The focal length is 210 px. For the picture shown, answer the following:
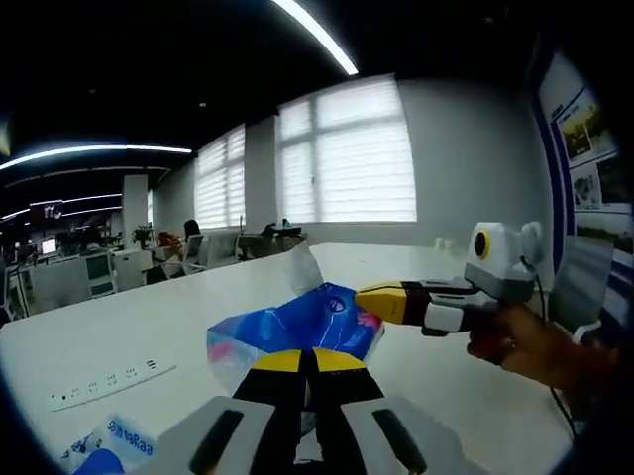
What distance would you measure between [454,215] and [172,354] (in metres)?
2.223

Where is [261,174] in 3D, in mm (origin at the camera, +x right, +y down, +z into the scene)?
(-802, -1129, 2971)

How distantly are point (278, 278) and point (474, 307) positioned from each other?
2.488 ft

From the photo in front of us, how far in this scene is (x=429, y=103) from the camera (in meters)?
1.609

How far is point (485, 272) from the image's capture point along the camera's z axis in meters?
0.153

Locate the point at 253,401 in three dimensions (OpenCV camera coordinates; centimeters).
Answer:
(-2.2, 5.6, 6.0)

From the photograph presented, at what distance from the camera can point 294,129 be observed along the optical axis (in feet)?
8.566

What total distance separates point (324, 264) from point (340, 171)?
165.3cm

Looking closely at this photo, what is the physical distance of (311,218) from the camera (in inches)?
103.87

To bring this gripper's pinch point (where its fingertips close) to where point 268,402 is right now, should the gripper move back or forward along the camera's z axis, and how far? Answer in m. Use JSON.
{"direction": "back", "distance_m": 0.063}

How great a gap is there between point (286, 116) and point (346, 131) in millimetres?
1059

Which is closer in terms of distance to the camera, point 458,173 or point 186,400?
point 186,400

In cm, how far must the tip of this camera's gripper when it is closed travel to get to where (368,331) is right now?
6.2

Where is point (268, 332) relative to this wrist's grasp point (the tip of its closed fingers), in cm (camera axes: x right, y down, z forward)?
(-2.6, 0.3, 0.1)

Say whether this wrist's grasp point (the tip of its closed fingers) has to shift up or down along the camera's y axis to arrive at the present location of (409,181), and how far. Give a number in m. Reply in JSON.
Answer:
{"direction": "up", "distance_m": 0.752}

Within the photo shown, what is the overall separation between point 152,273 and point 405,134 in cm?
345.2

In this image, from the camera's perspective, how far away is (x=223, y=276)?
0.916 m

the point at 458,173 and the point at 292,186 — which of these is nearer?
the point at 458,173

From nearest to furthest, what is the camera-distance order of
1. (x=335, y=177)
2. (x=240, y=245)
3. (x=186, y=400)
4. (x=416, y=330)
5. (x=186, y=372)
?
(x=186, y=400) → (x=186, y=372) → (x=416, y=330) → (x=335, y=177) → (x=240, y=245)

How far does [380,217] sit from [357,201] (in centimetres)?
32.9

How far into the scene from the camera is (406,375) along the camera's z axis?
23.9 cm

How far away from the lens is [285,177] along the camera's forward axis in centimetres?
279.2

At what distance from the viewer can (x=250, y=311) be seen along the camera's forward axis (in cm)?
51.7

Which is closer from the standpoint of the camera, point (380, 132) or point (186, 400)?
point (186, 400)

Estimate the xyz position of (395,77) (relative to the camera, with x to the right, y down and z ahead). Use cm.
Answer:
(97.2, -204.4, 172.9)

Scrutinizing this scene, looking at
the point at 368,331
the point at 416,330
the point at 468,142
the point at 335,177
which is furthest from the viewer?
the point at 335,177

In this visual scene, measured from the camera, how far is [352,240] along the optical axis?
7.753ft
